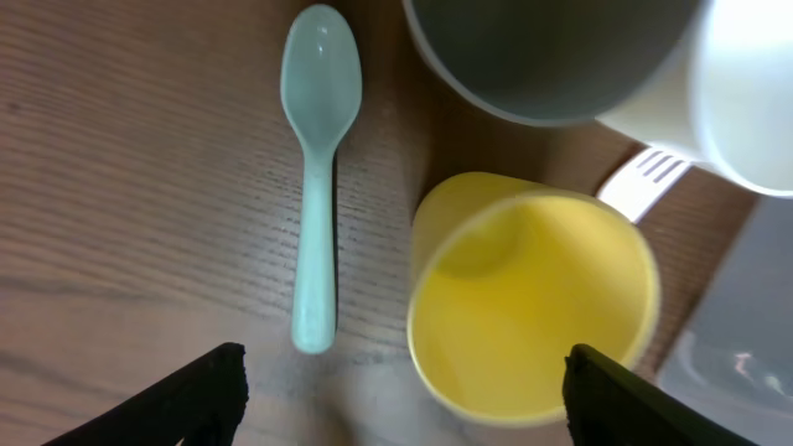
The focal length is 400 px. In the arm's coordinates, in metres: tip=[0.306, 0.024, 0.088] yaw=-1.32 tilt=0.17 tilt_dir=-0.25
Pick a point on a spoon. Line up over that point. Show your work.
Spoon: at (320, 68)
Where the gripper would land: (379, 230)
Gap right in the image: about -0.025 m
Gap up in the image: about 0.072 m
Image right, in the arm's axes = (cos(yaw), sin(yaw)) = (cos(-1.32), sin(-1.32)) = (0.248, -0.969)
Image up, in the arm's axes = (-sin(yaw), cos(yaw)) = (0.969, 0.248)
Move = gap right * image right + gap up * image up = -0.025 * (0.248, -0.969) + 0.072 * (0.969, 0.248) = (0.064, 0.042) m
New position = tip + move = (0.306, 0.024) + (0.064, 0.042) = (0.370, 0.066) m
Distance to move = sqrt(0.064^2 + 0.042^2) = 0.077 m
Already lined up (within 0.02 m)? 0.077 >= 0.02, so no
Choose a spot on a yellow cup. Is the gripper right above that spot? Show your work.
Yellow cup: at (533, 264)
Where the gripper would land: (379, 230)
Gap right in the image: about 0.070 m
Gap up in the image: about -0.012 m
Image right, in the arm's axes = (cos(yaw), sin(yaw)) = (cos(-1.32), sin(-1.32)) = (0.248, -0.969)
Image up, in the arm's axes = (-sin(yaw), cos(yaw)) = (0.969, 0.248)
Move = gap right * image right + gap up * image up = 0.070 * (0.248, -0.969) + (-0.012) * (0.969, 0.248) = (0.006, -0.071) m
New position = tip + move = (0.306, 0.024) + (0.006, -0.071) = (0.312, -0.047) m
Distance to move = sqrt(0.006^2 + (-0.071)^2) = 0.071 m
Lined up (within 0.02 m)? 0.071 >= 0.02, so no
